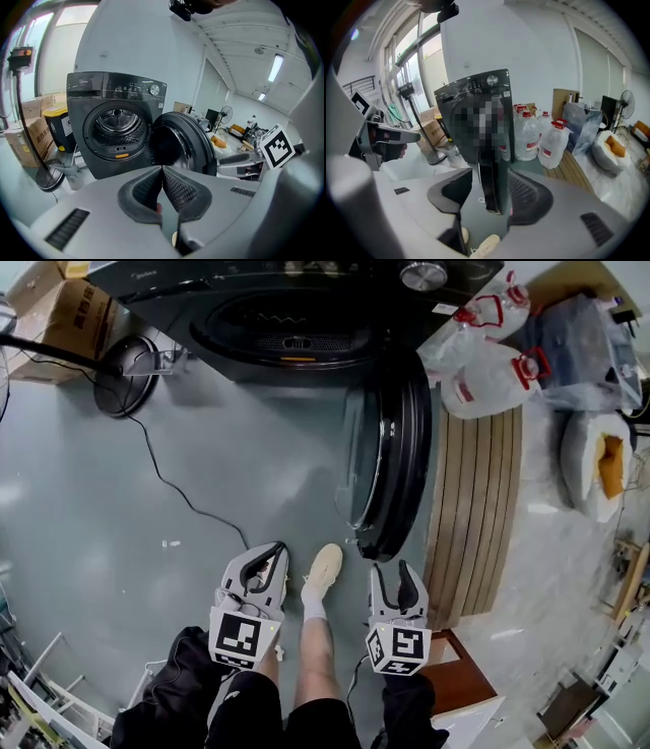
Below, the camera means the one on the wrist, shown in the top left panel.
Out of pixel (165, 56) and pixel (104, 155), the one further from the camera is pixel (165, 56).
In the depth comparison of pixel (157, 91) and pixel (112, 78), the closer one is pixel (112, 78).
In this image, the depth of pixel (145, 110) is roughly 50cm.
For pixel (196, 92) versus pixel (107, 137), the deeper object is pixel (196, 92).
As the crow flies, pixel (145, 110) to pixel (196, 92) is 187cm.
